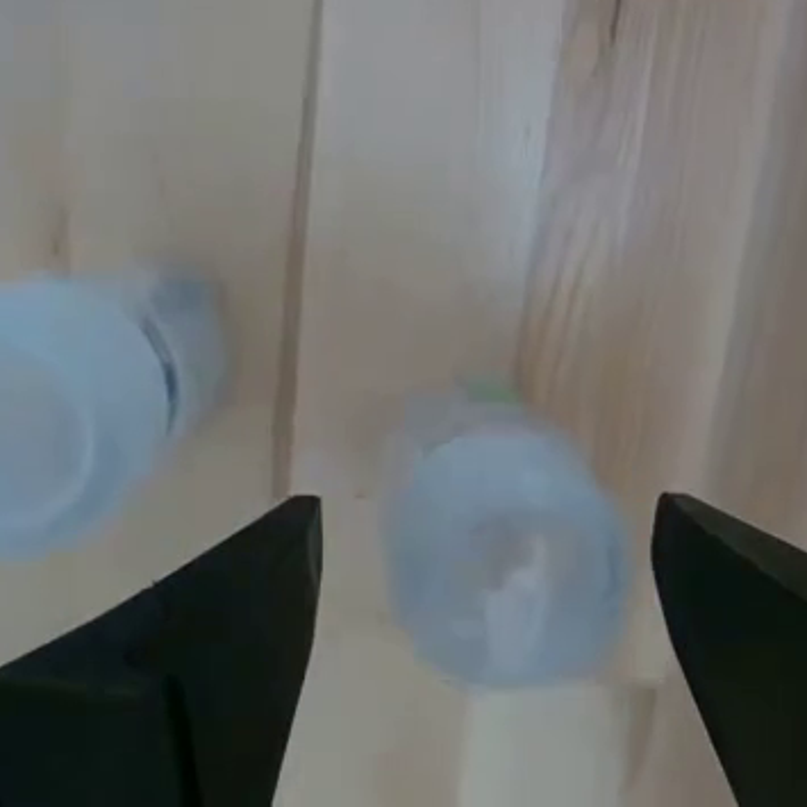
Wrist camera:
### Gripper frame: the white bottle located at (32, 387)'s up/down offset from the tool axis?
Up by 2.9 centimetres.

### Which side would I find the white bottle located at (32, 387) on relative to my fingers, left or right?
Left.

